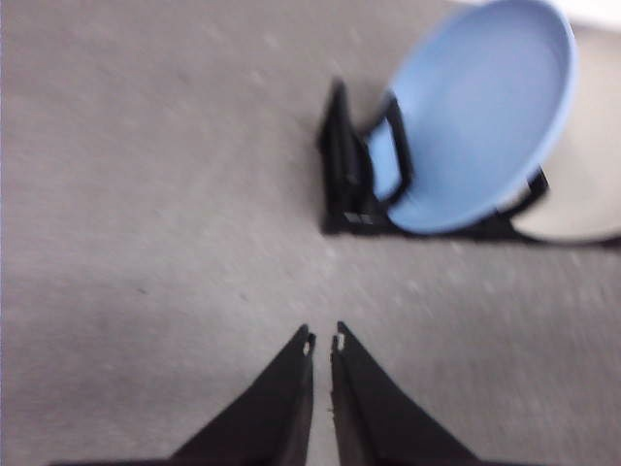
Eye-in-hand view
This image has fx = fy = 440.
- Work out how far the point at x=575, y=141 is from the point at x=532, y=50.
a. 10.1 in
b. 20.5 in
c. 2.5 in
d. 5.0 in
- d
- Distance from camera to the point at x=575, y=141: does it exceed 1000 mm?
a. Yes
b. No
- b
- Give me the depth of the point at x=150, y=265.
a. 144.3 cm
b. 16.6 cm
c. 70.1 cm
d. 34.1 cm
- d
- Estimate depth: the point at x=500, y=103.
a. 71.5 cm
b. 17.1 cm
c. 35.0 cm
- c
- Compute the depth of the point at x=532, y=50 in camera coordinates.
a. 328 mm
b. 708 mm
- a
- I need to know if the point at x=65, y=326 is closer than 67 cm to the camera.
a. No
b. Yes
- b
